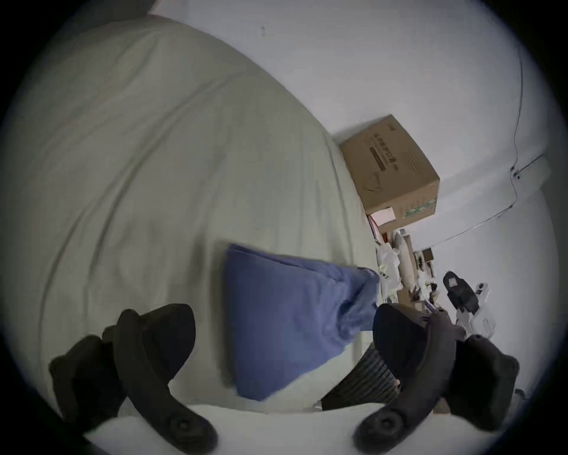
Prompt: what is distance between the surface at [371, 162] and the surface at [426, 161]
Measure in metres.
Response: 0.360

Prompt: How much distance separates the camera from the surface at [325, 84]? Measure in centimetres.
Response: 71.6

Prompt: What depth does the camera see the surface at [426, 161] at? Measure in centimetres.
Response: 67.8

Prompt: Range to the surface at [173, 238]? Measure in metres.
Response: 0.129

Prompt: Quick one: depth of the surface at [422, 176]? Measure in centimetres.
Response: 69.2

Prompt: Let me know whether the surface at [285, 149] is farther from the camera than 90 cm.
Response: no

